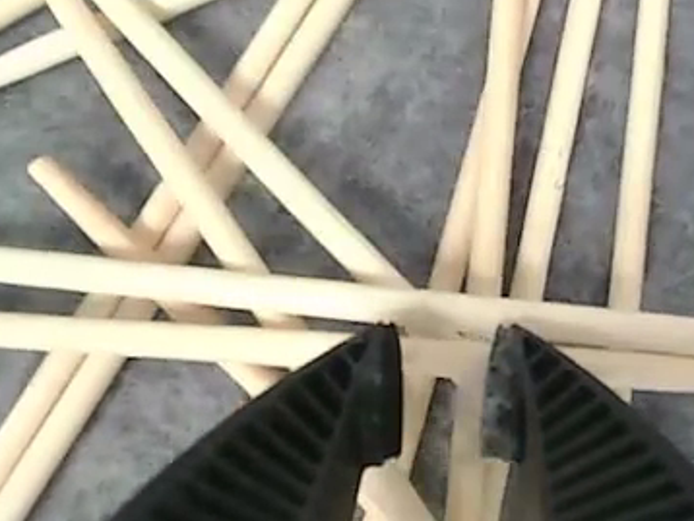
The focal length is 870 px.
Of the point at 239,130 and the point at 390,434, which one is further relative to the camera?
the point at 239,130

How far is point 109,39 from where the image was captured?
0.544 ft

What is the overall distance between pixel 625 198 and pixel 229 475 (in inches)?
3.39

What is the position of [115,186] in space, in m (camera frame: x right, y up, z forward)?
(-0.041, 0.014, 0.166)

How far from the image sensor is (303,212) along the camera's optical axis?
0.496 feet

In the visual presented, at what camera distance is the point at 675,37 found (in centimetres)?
15.4

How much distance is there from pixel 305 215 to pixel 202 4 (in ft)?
0.157

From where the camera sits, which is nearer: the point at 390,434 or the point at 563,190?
the point at 390,434

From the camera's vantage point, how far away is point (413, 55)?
16.0 centimetres

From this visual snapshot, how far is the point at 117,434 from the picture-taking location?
6.31 inches

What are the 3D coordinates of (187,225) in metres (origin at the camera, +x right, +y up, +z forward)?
(-0.028, 0.006, 0.160)

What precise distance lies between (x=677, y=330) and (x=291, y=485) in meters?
0.078

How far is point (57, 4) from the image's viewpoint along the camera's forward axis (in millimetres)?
166

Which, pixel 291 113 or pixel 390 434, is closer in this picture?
pixel 390 434

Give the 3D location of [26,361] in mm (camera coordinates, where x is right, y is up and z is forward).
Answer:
(-55, -17, 163)

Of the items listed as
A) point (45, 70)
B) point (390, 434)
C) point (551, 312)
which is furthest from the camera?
point (45, 70)

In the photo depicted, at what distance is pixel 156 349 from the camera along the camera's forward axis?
0.504ft

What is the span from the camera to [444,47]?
0.522 ft

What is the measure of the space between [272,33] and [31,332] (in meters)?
0.066

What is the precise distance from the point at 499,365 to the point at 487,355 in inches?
0.44

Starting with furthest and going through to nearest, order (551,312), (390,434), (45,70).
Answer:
(45,70), (551,312), (390,434)

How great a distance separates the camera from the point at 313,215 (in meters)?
0.151

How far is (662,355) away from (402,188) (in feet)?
0.179
